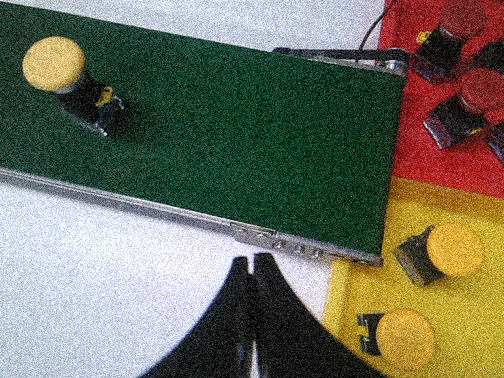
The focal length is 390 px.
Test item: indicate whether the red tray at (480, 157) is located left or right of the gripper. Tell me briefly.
Right.
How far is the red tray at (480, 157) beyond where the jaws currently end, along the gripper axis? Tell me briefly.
Something like 25.3cm.
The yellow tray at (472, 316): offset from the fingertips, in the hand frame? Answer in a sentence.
You'd move 18.1cm to the right, 14.9cm down and 16.8cm forward.
